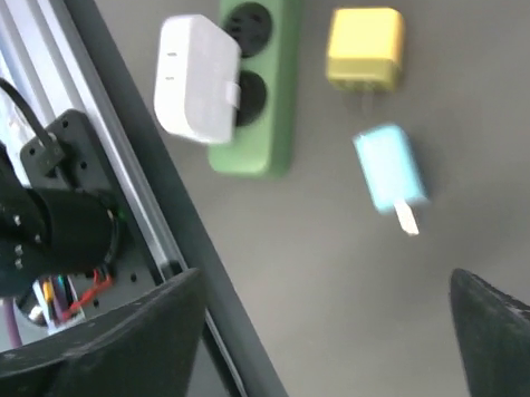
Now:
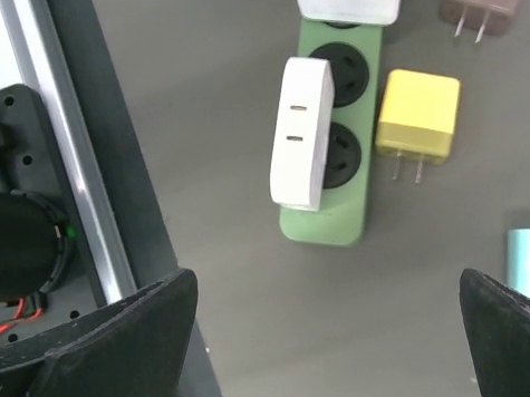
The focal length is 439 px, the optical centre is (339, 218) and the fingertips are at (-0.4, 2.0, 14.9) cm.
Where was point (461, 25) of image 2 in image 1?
out of view
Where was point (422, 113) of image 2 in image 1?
[363, 44]
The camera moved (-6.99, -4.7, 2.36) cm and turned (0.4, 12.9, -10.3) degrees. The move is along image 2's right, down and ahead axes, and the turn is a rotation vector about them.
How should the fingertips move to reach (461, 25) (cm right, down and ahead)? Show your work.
In image 1: out of view, so can't triangulate
Depth by eye ≈ 25.6 cm
Right of the camera ≈ 7.2 cm
Down from the camera ≈ -11.4 cm
Offset = (right, down, depth) - fingertips = (7.2, -11.4, 25.6) - (-0.4, 2.0, 14.9) = (7.6, -13.4, 10.7) cm
Would closing now pinch that exact spot? no
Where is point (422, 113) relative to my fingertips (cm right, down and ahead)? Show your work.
In image 1: (363, 44)
Lens distortion: small
Corrected for the turn = (363, 44) rotated by (-0.4, -12.9, 10.3) degrees = (295, 45)
Disparity in x = 295 - 422 = -127 px
Pixels from centre = 295 - 339 = -44 px
Depth = (focal length * move right - pixels from centre * move ahead) / disparity = (439 * (-6.99) - (-44) * 2.36) / (-127) = (-3068.61 - (-103.84)) / (-127) = -2964.77 / (-127) = 23.3 cm
Right of the camera = (x - centre x) * depth / focal length = (422 - 339) * 23.3 / 439 = 4.4 cm
Down from the camera = (y - centre y) * depth / focal length = (113 - 218) * 23.3 / 439 = -5.6 cm
Offset = (right, down, depth) - fingertips = (4.4, -5.6, 23.3) - (-0.4, 2.0, 14.9) = (4.8, -7.6, 8.4) cm
Would closing now pinch that exact spot? no
